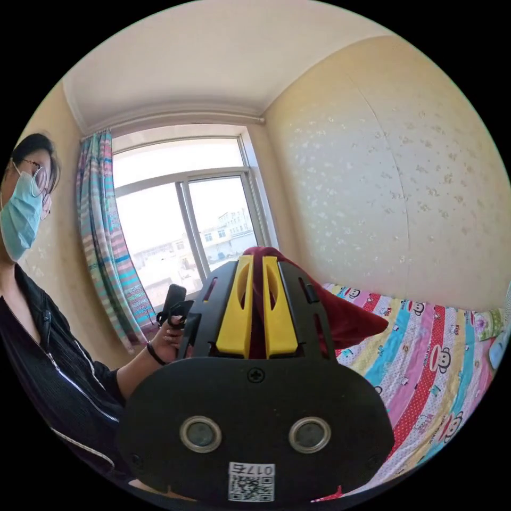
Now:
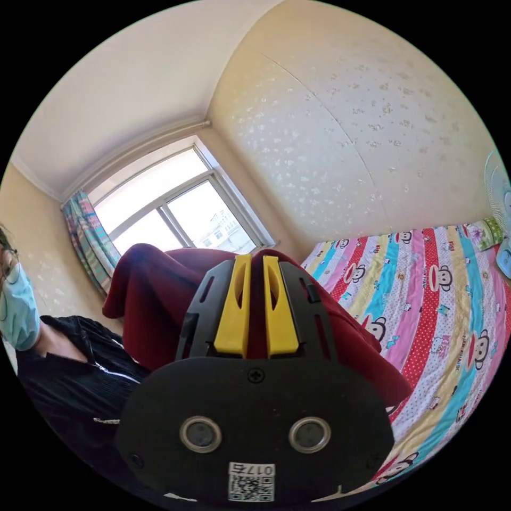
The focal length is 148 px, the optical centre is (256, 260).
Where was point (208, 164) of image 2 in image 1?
[246, 161]
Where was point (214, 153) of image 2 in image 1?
[257, 152]
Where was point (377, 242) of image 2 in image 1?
[389, 305]
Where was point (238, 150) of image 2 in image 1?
[281, 159]
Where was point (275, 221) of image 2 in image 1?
[291, 244]
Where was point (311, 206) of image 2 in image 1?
[335, 244]
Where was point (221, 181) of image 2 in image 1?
[252, 183]
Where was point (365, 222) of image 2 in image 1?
[383, 279]
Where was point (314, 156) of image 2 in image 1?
[360, 196]
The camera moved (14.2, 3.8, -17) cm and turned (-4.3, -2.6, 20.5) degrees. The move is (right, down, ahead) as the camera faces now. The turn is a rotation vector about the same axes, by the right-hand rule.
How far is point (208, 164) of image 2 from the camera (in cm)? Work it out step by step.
In image 1: (246, 161)
Lens distortion: too large to triangulate
Depth by eye ≈ 177.6 cm
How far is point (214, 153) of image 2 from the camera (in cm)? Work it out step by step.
In image 1: (257, 152)
Lens distortion: too large to triangulate
Depth by eye ≈ 163.2 cm
